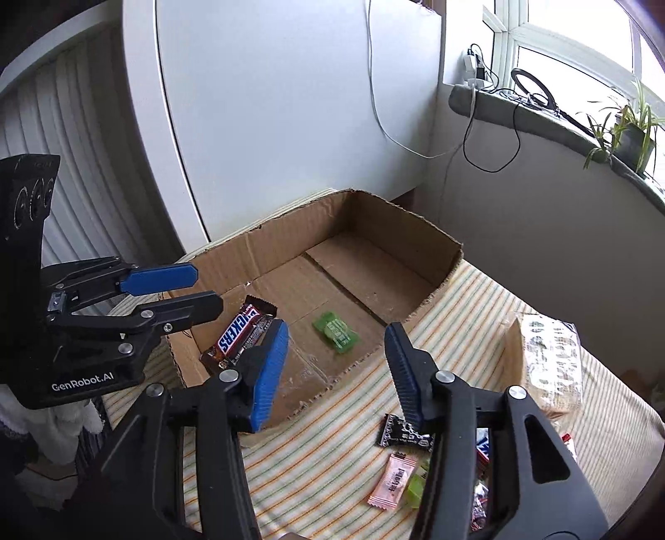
the small green candy width (real): 0.024 m
estimated depth of the cloth: 0.155 m
the black packet-the open cardboard box closer to camera: The black packet
